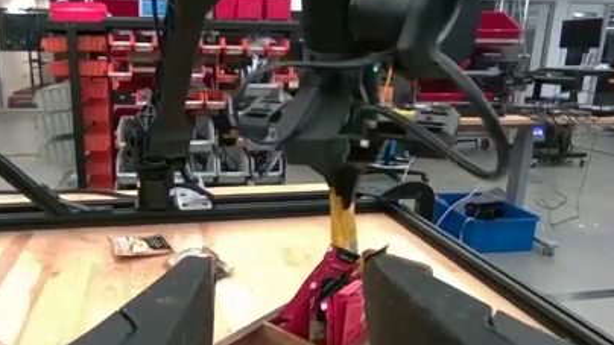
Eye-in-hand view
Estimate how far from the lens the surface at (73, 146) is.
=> ~2562 mm.
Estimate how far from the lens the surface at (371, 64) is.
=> ~347 mm.
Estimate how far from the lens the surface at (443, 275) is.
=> ~621 mm.
